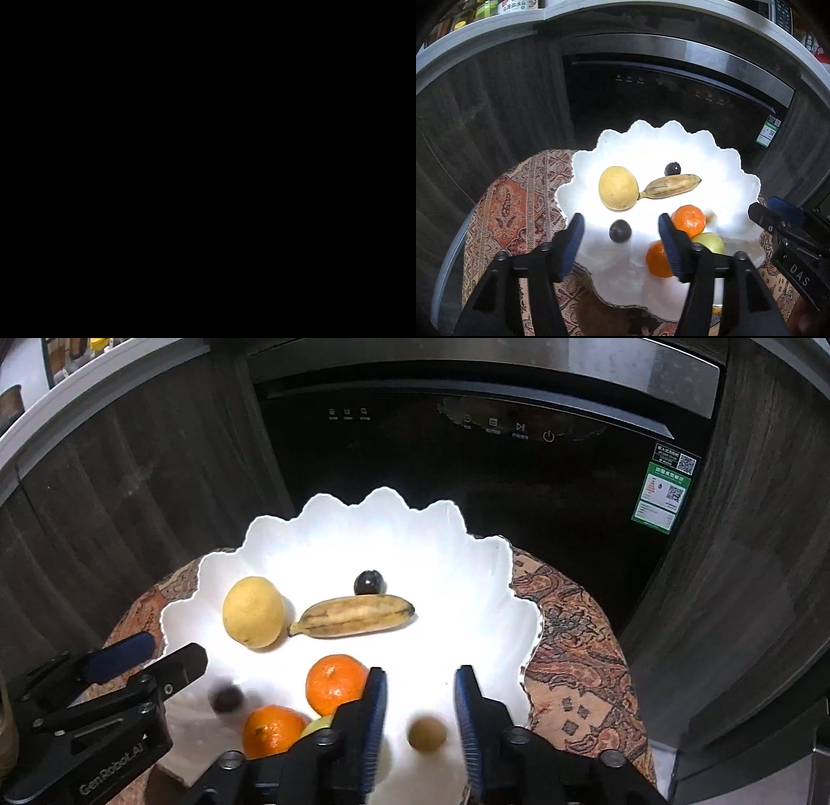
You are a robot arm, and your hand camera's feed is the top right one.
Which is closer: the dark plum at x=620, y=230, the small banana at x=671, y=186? The dark plum.
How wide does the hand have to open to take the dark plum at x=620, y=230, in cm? 3cm.
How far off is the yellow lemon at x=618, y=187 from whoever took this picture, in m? 0.19m.
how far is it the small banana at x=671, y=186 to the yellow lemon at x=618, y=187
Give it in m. 0.08m.
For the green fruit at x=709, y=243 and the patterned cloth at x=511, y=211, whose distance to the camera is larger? The patterned cloth.
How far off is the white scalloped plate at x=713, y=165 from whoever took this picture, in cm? 25cm.
